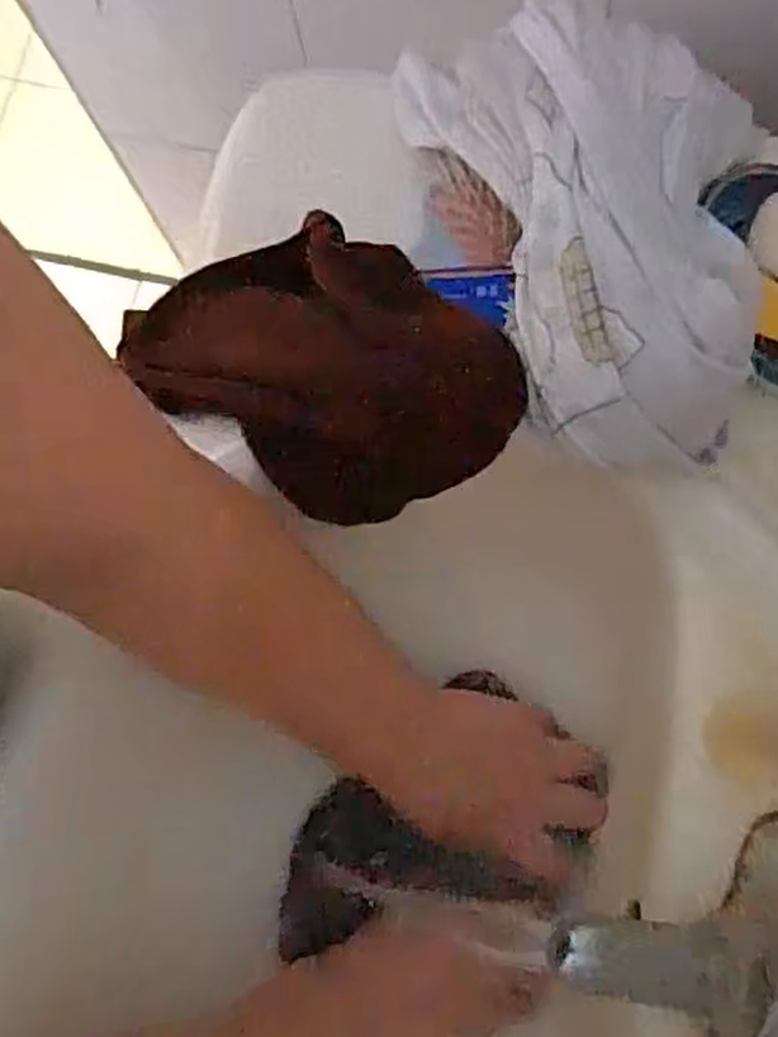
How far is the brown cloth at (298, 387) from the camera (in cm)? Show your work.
Edges: (202, 266), (482, 472)
True span ~ 16.1 cm
Apparent span = sqrt((482 - 202)**2 + (472 - 266)**2) = 348 px
Focal length ~ 880 px
Distance = focal length * true span / apparent span = 880 * 16.1 / 348 = 40.7 cm
